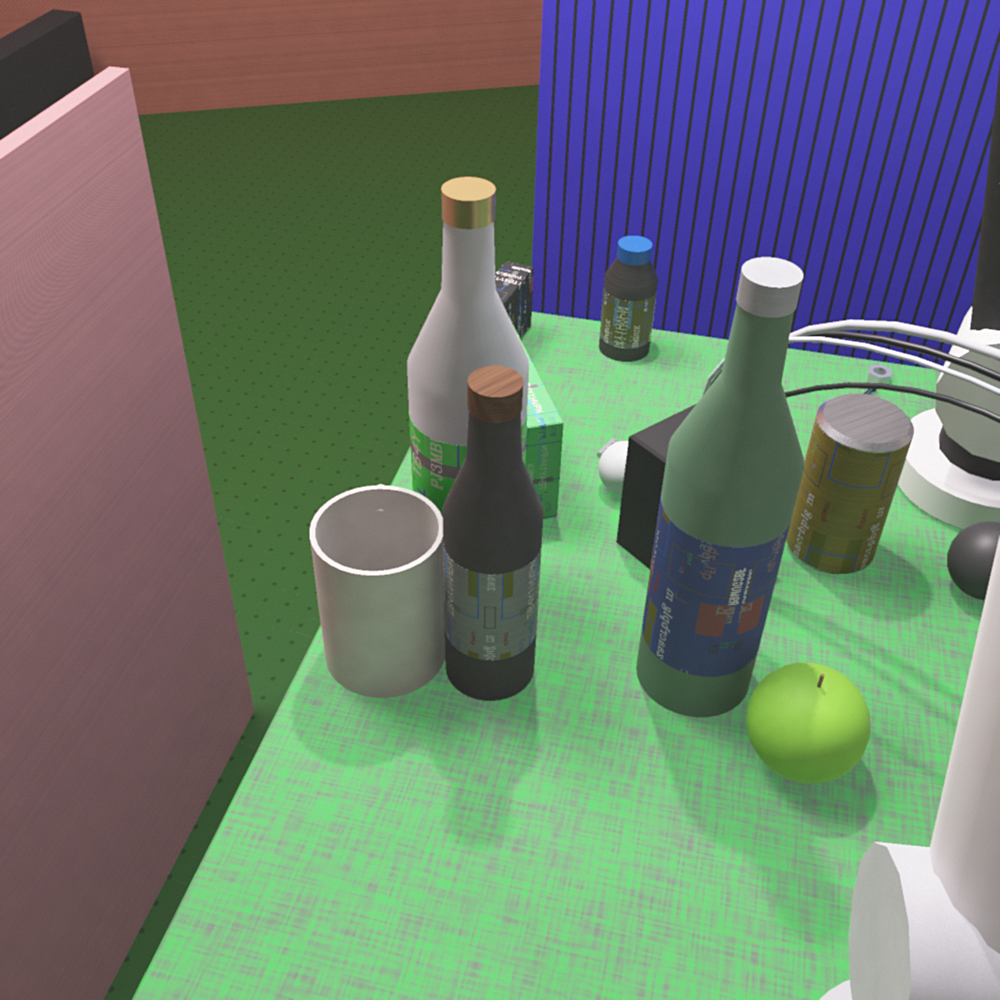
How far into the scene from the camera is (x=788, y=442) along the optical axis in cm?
59.8

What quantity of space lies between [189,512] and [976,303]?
908 mm

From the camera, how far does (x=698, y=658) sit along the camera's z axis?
682 millimetres

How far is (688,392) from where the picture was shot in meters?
0.997

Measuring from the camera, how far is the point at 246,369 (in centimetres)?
235.3

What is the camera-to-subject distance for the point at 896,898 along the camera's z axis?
1.388 ft

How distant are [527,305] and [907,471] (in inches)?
14.84

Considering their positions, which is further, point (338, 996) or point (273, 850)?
point (273, 850)

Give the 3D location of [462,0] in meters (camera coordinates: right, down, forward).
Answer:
(-0.115, -1.535, 3.416)

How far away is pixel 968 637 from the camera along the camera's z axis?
0.776 m

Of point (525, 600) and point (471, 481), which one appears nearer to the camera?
point (471, 481)

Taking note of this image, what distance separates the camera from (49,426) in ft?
3.348

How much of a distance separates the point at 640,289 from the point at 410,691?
1.453 ft

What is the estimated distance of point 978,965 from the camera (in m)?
0.400

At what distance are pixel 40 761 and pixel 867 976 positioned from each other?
891 millimetres

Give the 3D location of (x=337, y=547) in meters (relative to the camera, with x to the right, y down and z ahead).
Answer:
(-0.106, 0.031, 0.726)

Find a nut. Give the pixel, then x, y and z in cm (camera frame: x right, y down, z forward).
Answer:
[878,374], at (34.3, -11.4, 100.6)

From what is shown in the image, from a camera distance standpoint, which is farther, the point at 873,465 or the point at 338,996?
the point at 873,465
